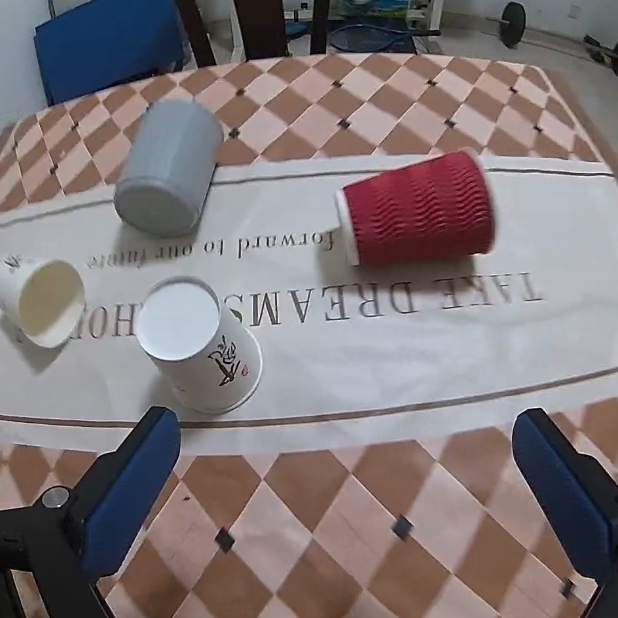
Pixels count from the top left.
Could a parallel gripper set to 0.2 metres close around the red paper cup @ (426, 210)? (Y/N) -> Y.
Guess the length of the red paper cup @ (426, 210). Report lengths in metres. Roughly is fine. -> 0.11 metres.
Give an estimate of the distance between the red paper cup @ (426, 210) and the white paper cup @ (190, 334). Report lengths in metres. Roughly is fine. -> 0.18 metres.
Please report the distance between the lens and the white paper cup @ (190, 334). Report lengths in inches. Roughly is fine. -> 8 inches.
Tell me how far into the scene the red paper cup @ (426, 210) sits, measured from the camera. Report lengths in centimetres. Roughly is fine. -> 27 centimetres.
